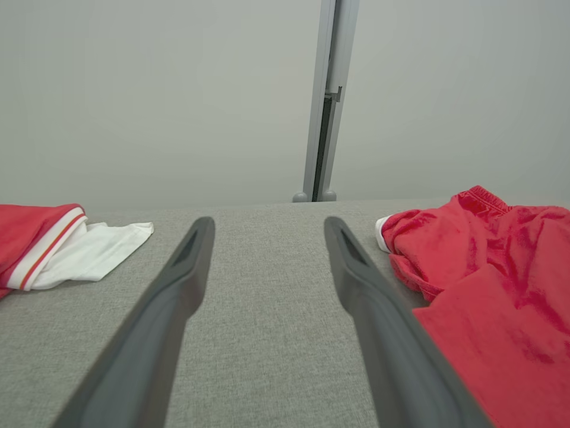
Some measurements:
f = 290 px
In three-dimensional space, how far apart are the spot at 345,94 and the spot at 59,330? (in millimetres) 657
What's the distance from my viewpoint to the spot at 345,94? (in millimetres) 660
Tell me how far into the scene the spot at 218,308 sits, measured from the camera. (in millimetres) 239
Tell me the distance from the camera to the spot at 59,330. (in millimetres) 211
